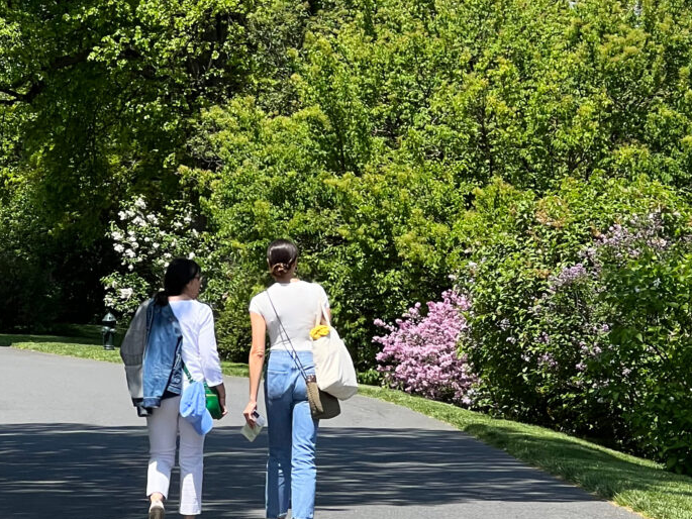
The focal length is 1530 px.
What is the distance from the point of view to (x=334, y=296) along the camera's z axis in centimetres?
2600

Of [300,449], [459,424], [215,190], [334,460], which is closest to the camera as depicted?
[300,449]

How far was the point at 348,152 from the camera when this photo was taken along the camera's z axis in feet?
86.6

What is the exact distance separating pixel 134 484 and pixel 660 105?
17600mm

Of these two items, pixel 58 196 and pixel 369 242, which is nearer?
pixel 369 242

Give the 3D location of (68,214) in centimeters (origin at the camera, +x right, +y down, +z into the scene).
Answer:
(-705, -114, 3921)

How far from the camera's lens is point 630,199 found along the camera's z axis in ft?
64.8

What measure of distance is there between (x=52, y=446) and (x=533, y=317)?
277 inches

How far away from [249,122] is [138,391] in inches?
784

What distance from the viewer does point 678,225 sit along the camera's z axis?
759 inches

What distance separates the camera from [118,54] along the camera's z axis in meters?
36.1

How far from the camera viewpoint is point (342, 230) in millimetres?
25405

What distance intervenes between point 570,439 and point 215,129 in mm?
18827

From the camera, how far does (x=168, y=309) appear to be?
30.5 feet

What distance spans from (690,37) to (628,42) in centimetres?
170

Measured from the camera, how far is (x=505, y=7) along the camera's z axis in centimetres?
2748

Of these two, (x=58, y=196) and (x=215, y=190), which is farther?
(x=58, y=196)

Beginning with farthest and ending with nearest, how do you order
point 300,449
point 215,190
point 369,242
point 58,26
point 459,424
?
point 58,26
point 215,190
point 369,242
point 459,424
point 300,449

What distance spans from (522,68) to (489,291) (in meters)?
7.68

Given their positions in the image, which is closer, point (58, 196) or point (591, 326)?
point (591, 326)

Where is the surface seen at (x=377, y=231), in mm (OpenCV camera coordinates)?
(509, -451, 24900)

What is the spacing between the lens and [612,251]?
1847 cm

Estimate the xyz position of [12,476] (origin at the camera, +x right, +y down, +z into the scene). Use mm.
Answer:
(-2629, 1710, 12231)
